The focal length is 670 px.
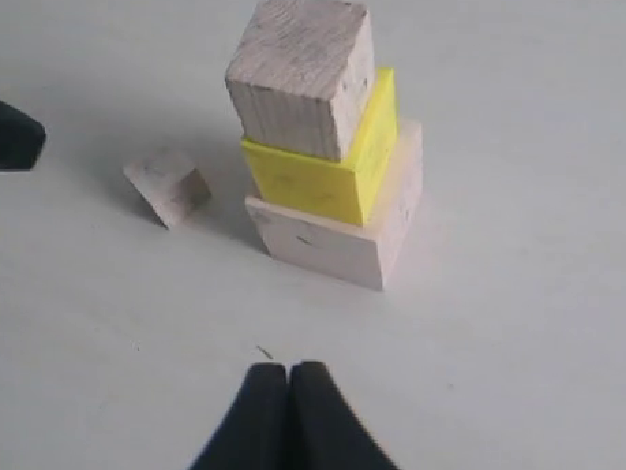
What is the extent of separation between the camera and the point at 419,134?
393mm

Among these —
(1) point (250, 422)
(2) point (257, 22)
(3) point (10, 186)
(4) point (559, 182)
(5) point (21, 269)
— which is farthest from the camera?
(3) point (10, 186)

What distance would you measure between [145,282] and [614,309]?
0.299 m

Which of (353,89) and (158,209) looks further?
(158,209)

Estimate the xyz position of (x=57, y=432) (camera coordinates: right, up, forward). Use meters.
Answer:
(-0.164, -0.127, 0.430)

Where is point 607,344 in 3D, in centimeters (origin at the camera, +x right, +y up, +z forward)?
(16.8, -6.3, 39.8)

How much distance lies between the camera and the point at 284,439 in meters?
0.095

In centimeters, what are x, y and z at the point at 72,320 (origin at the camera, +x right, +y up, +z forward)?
(-16.7, -5.9, 46.2)

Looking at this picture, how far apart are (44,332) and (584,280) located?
13.96 inches

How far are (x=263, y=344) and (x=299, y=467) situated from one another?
339mm

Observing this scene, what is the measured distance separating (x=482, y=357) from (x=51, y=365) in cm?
28.1

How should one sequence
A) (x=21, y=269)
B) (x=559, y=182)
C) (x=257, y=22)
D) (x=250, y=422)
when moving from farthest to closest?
(x=21, y=269) → (x=559, y=182) → (x=257, y=22) → (x=250, y=422)

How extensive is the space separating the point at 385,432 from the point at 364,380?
0.032 metres

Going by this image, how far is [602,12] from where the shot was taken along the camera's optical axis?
494 mm

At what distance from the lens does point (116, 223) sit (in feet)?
1.606

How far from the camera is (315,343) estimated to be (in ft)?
1.399

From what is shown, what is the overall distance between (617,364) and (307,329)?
17.9 centimetres

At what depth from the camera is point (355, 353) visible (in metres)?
0.419

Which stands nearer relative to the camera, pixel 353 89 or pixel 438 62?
pixel 353 89

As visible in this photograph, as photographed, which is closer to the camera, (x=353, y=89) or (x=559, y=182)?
(x=353, y=89)

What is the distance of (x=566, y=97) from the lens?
1.542 ft

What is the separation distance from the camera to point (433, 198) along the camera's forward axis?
0.455 meters

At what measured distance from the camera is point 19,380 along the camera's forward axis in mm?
450
